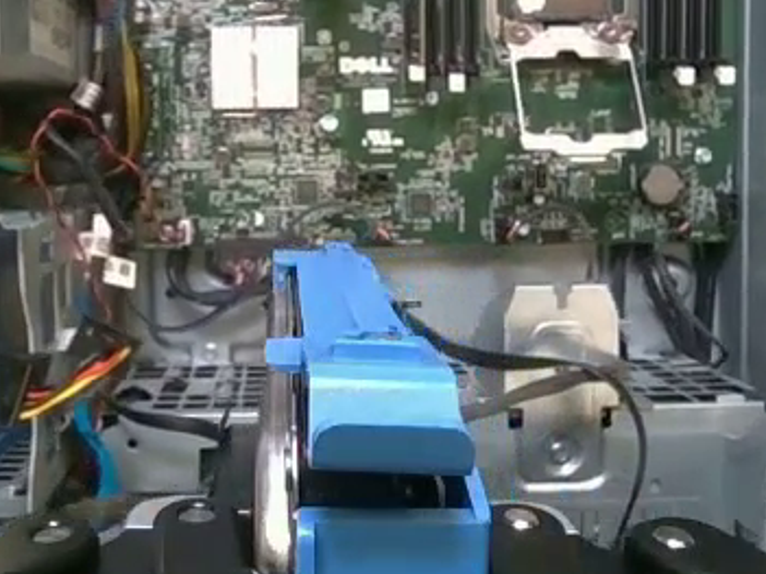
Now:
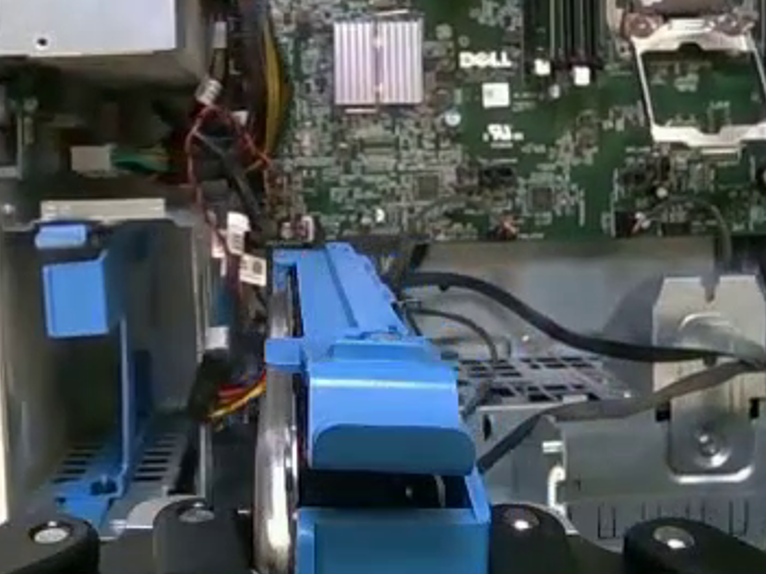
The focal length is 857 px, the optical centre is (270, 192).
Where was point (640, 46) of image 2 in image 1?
[517, 54]
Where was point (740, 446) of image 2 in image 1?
[593, 454]
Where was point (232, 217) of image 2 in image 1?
[98, 219]
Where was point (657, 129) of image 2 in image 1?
[530, 137]
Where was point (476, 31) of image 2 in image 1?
[356, 37]
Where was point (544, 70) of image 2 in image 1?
[418, 77]
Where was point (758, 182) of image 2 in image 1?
[638, 190]
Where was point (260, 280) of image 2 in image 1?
[132, 282]
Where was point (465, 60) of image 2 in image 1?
[345, 65]
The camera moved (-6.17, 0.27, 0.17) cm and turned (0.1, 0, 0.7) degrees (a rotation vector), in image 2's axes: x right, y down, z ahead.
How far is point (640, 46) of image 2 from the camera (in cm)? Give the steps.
Match in image 1: (517, 54)
Lens distortion: small
Corrected for the turn = (517, 54) rotated by (-0.1, 0, -0.7) degrees = (515, 53)
Shift in x = 515 - 640 = -125 px
Pixels from centre = 515 - 270 = 245 px
Depth = (focal length * move right - pixels from centre * move ahead) / shift = (857 * (-6.17) - 245 * 0.17) / (-125) = (-5287.69 - 41.65) / (-125) = -5329.34 / (-125) = 42.6 cm
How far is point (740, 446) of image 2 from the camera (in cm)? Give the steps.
Match in image 1: (593, 454)
Lens distortion: small
Corrected for the turn = (593, 454) rotated by (-0.1, 0, -0.7) degrees = (596, 452)
Shift in x = 596 - 740 = -144 px
Pixels from centre = 596 - 270 = 326 px
Depth = (focal length * move right - pixels from centre * move ahead) / shift = (857 * (-6.17) - 326 * 0.17) / (-144) = (-5287.69 - 55.42) / (-144) = -5343.11 / (-144) = 37.1 cm
